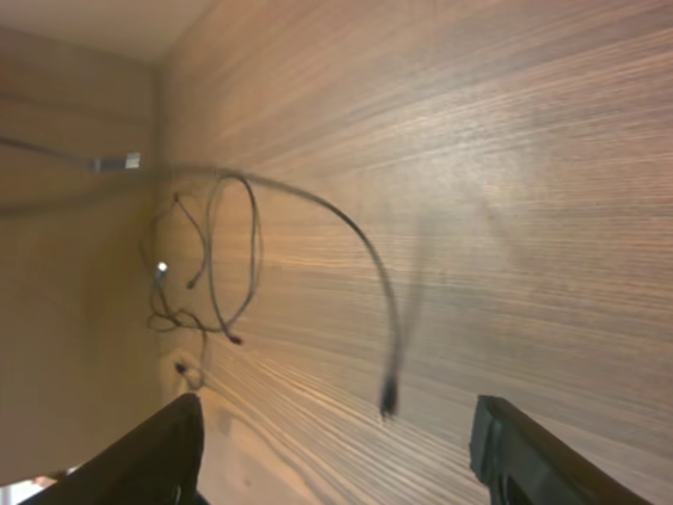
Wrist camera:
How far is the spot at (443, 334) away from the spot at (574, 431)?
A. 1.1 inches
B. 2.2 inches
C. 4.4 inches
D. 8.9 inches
C. 4.4 inches
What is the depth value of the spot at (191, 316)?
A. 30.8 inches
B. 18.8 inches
A. 30.8 inches
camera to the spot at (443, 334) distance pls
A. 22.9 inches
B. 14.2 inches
B. 14.2 inches
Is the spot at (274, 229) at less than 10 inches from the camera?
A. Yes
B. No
B. No
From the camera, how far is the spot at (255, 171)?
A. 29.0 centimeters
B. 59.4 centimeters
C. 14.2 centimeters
B. 59.4 centimeters
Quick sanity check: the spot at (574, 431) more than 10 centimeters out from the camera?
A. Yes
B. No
A. Yes
